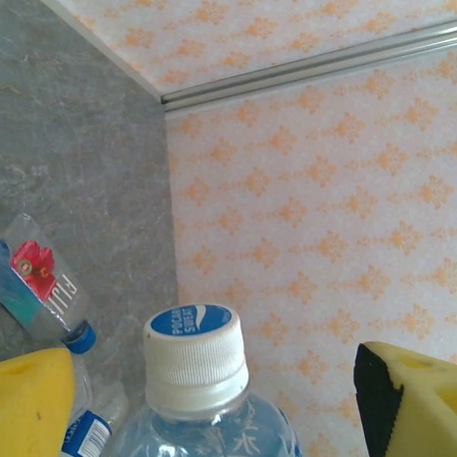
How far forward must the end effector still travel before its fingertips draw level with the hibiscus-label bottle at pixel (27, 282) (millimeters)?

197 mm

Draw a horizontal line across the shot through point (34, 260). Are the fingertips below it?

yes

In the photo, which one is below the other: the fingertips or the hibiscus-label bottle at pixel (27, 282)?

the fingertips

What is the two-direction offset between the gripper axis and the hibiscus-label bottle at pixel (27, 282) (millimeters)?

left by 158 mm, then down by 118 mm

